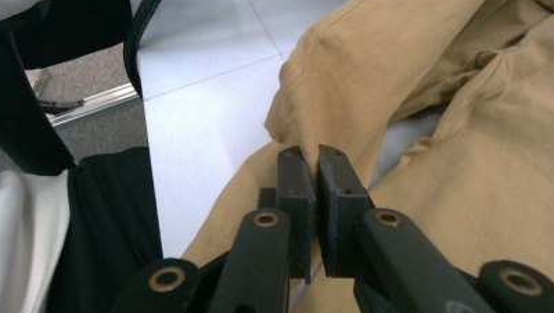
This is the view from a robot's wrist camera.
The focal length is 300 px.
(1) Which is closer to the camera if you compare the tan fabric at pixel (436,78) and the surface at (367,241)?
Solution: The surface at (367,241)
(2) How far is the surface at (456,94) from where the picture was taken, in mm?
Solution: ~182 mm
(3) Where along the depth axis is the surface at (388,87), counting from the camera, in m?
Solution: ~0.131 m
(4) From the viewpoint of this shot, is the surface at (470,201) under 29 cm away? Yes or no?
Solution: Yes
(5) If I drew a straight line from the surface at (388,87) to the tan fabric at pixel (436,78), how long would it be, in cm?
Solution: ~8.6 cm
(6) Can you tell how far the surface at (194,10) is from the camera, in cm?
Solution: ~27.5 cm
